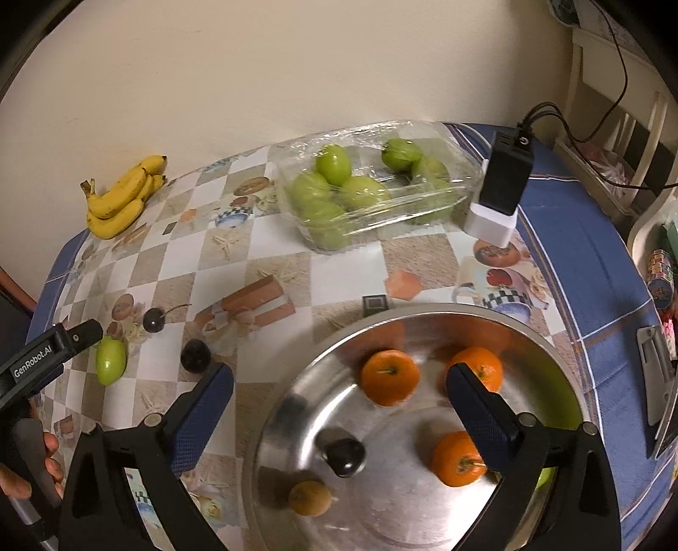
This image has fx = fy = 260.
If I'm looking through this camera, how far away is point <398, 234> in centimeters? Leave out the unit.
23.9
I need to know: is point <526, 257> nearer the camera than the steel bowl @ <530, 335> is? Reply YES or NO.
NO.
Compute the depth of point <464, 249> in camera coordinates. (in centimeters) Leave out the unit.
22.1
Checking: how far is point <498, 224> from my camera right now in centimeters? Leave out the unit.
19.7
